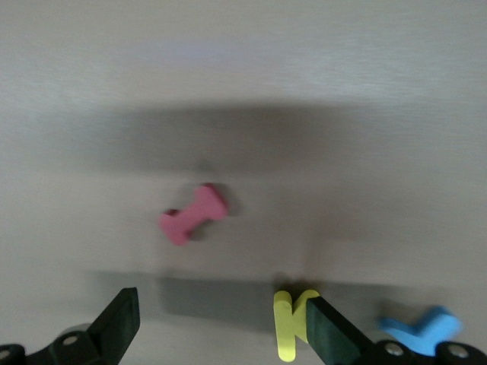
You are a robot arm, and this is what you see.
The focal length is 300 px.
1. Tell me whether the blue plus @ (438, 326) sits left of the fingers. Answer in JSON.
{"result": false}
